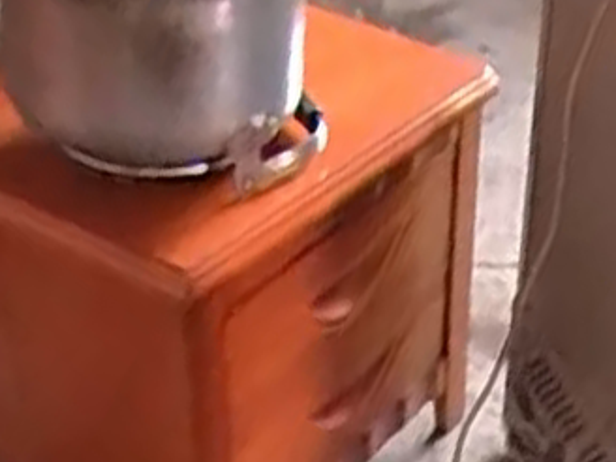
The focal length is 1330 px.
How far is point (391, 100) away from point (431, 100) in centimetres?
3.9

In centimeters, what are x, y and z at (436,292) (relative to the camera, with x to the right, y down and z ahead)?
(14.3, 6.8, 147.8)

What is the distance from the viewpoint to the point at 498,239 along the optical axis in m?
1.927

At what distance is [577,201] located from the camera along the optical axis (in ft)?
4.402

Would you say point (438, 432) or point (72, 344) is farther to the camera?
point (438, 432)

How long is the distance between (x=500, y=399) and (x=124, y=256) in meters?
0.613

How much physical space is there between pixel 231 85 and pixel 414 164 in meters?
0.297

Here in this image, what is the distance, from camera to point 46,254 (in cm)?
129.2

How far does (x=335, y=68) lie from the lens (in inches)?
52.36

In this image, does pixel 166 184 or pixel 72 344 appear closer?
pixel 166 184

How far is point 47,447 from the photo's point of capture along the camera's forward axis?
1365mm

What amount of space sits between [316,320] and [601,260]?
0.994 ft

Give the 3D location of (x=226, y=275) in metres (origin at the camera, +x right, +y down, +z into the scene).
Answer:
(-0.071, 0.039, 1.193)

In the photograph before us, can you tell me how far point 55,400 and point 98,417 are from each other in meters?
0.055

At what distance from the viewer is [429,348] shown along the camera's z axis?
149.7 cm

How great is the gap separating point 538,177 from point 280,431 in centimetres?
38.7

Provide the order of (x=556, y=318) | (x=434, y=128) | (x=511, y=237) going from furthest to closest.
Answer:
(x=511, y=237), (x=556, y=318), (x=434, y=128)

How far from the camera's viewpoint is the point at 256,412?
4.119 feet

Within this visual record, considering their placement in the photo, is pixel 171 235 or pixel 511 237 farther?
pixel 511 237

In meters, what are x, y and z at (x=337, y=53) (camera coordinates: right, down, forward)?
(0.030, -0.175, 1.335)

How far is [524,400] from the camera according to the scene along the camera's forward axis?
141.8cm

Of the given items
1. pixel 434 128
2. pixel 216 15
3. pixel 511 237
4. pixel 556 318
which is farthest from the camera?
pixel 511 237

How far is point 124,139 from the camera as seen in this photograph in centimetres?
114.1
